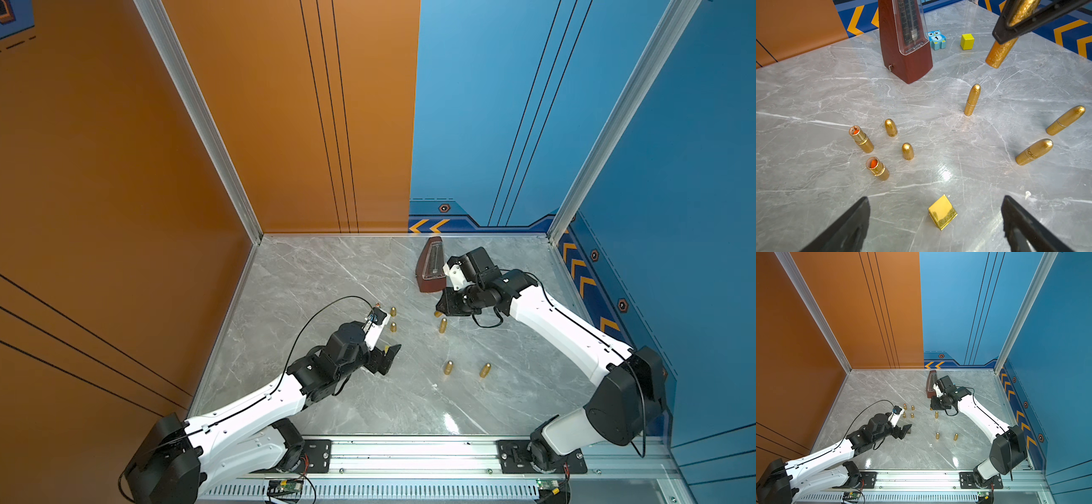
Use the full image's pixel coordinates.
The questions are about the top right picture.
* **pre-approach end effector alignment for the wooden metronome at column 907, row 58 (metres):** left 0.06, up 0.07
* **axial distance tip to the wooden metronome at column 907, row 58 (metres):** 0.27
